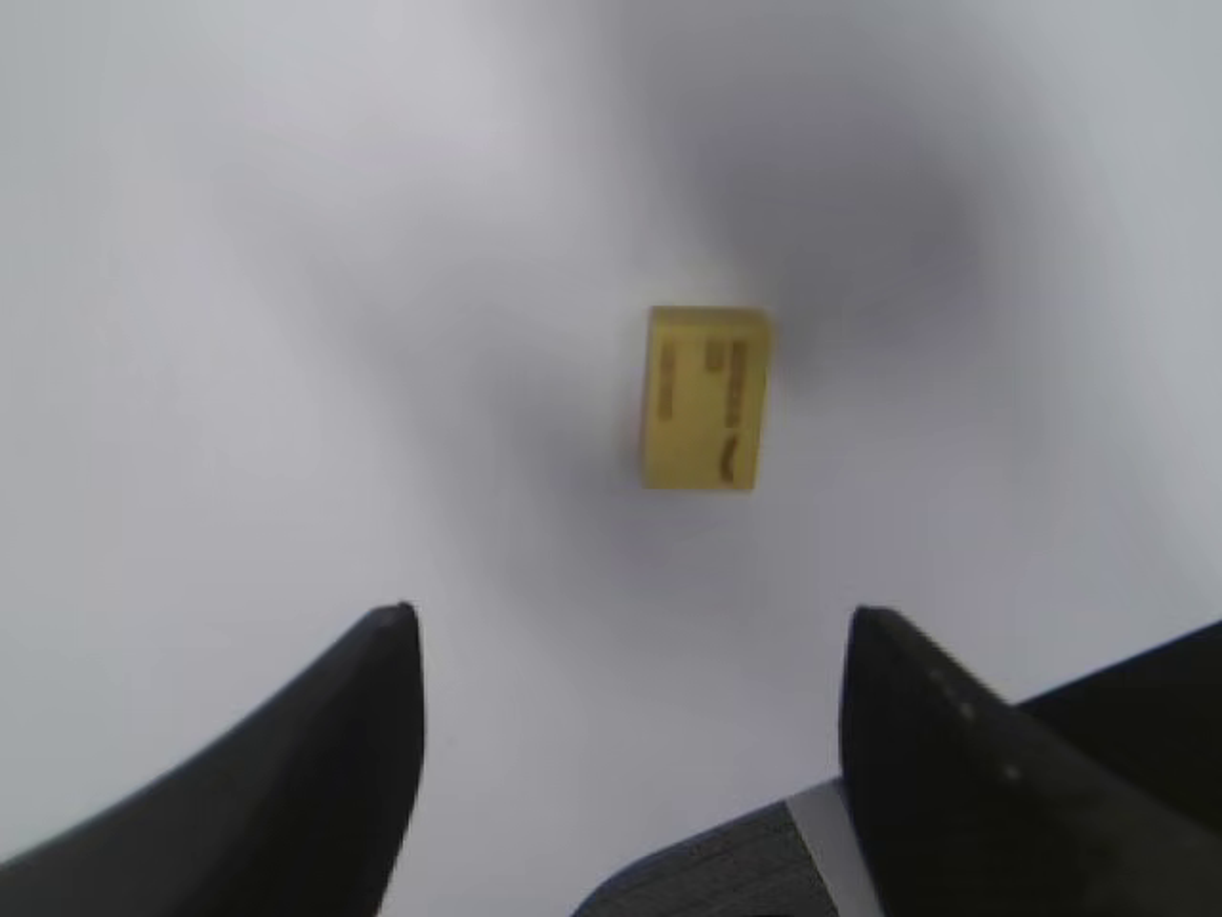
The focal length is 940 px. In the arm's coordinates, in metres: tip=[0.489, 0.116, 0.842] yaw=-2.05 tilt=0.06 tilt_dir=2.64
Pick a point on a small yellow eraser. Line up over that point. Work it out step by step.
Small yellow eraser: at (711, 354)
Where the gripper would land: (625, 443)
Gap right in the image: about 0.015 m
Gap up in the image: about 0.023 m
Image right, in the arm's axes = (cos(yaw), sin(yaw)) = (cos(-2.05), sin(-2.05)) = (-0.461, -0.887)
Image up, in the arm's axes = (-sin(yaw), cos(yaw)) = (0.887, -0.461)
Move = gap right * image right + gap up * image up = 0.015 * (-0.461, -0.887) + 0.023 * (0.887, -0.461) = (0.013, -0.024) m
Target = tip + move = (0.489, 0.116) + (0.013, -0.024) = (0.502, 0.092) m
Distance to move = sqrt(0.013^2 + (-0.024)^2) = 0.027 m
Lined up already (within 0.02 m)? 0.027 >= 0.02, so no
